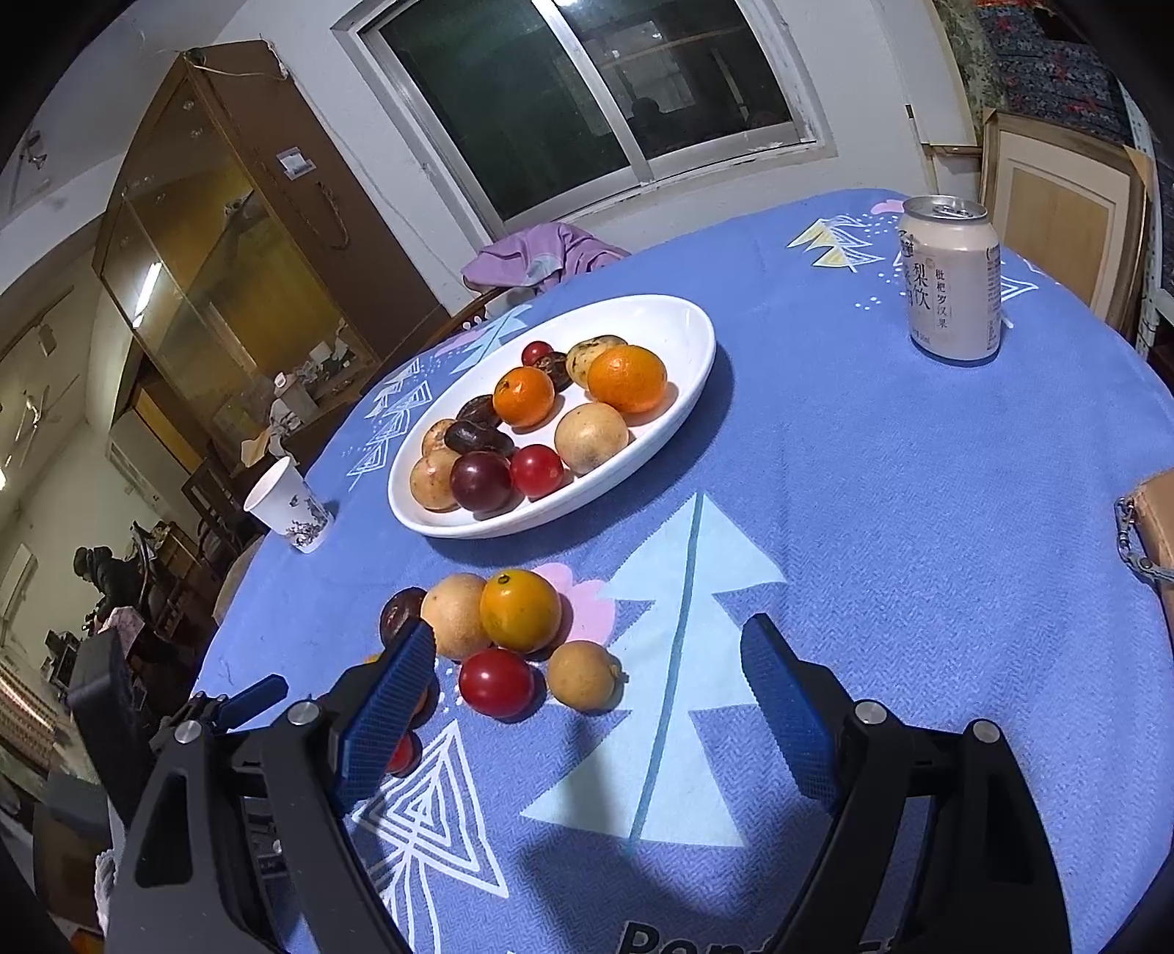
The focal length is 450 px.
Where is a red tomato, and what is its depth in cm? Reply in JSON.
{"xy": [536, 468], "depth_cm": 24.5}
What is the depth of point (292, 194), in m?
0.83
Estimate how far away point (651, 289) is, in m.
0.43
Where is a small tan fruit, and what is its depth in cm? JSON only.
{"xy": [580, 674], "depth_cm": 16.2}
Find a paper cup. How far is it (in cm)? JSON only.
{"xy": [279, 501], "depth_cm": 36.0}
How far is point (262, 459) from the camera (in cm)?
131.8
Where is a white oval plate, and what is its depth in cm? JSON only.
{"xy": [674, 329], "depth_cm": 31.3}
